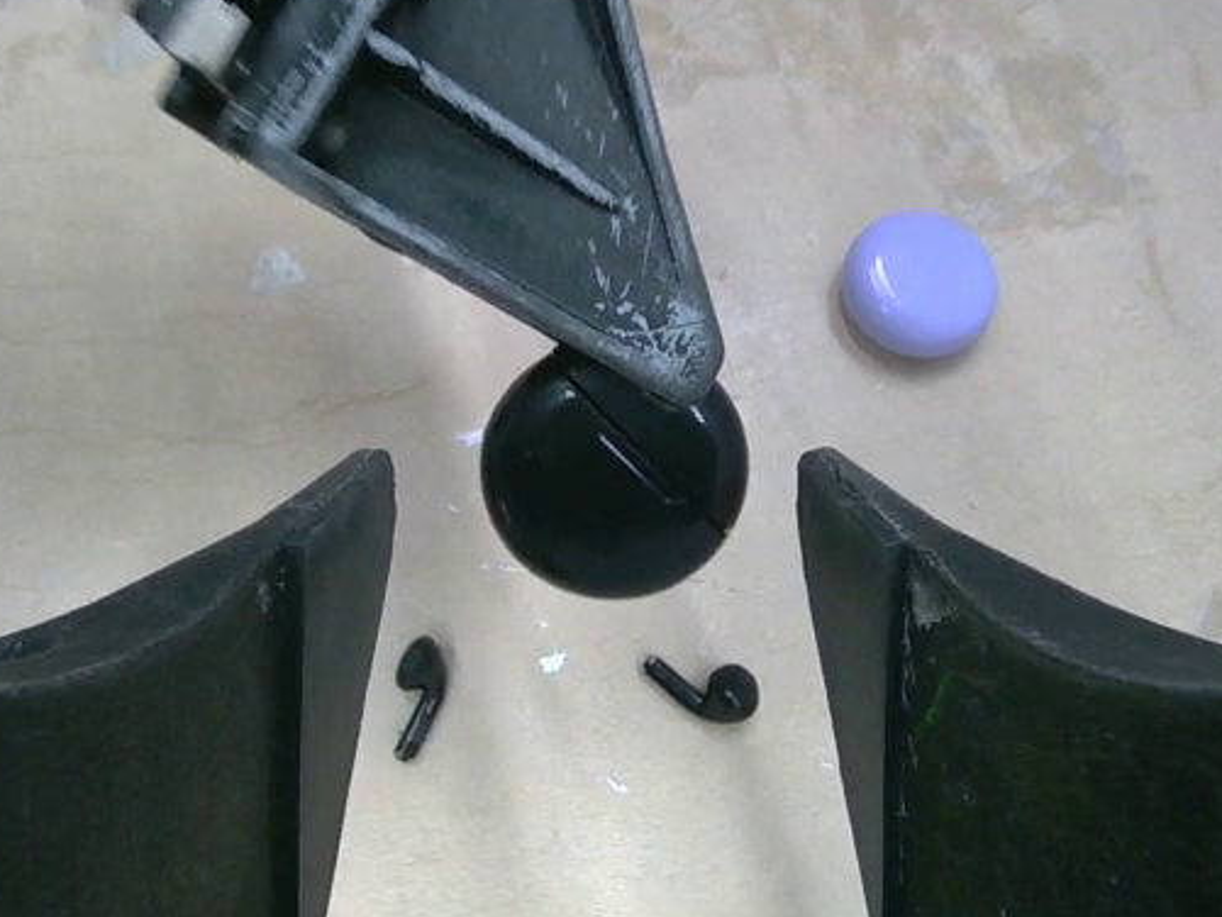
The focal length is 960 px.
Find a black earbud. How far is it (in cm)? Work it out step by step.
Pixel: (730, 696)
Edge pixels: (664, 688), (757, 696)
Size in the image = sqrt((757 - 664)^2 + (696 - 688)^2) = 93 px
Actual size ≈ 2.6 cm
Distance from the camera = focal length * actual size / size in the image = 960 * 2.6 / 93 = 26.8 cm
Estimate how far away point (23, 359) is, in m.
0.295
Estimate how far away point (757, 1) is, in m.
0.362
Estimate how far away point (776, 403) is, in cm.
30.5
